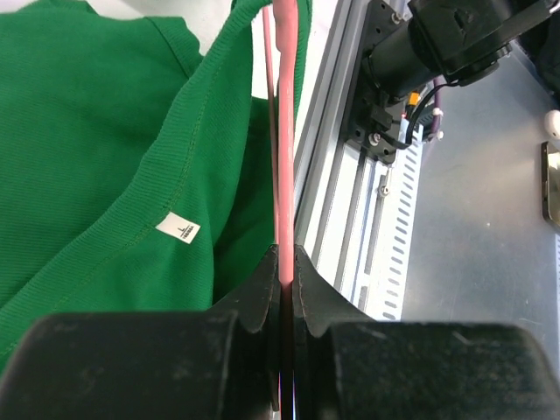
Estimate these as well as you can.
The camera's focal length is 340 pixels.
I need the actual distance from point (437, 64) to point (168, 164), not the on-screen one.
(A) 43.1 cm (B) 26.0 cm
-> B
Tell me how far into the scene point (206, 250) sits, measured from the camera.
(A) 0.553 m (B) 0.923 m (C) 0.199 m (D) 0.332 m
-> C
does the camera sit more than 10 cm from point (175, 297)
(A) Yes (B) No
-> A
